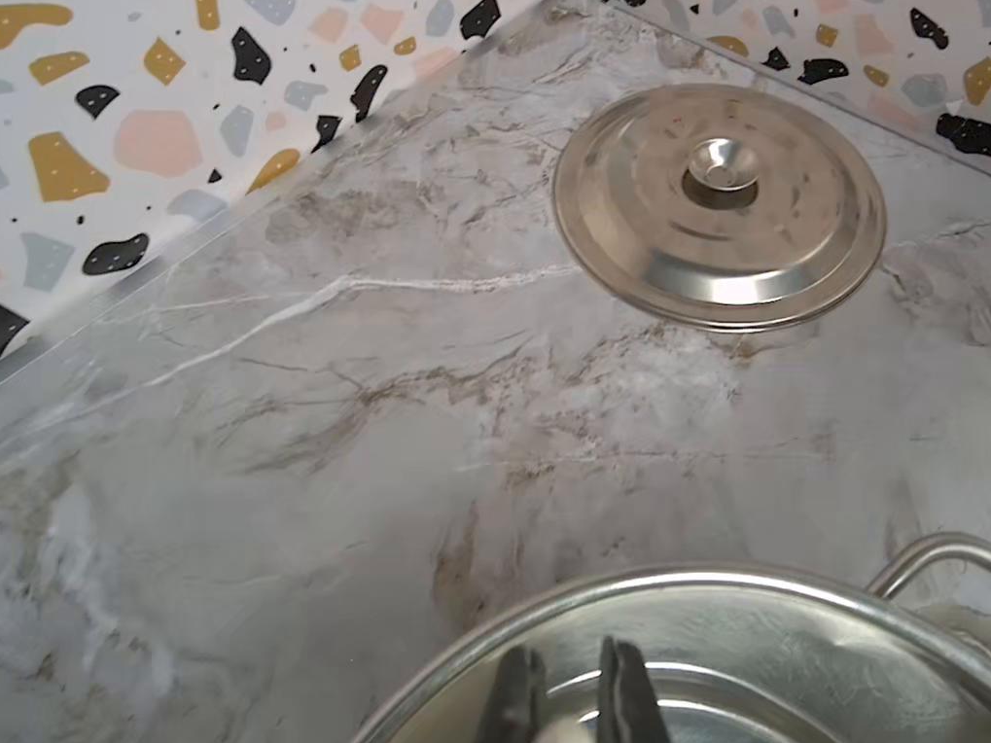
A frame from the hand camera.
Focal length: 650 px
The span of the round steel lid at [720, 206] from edge to edge is 0.259 m.
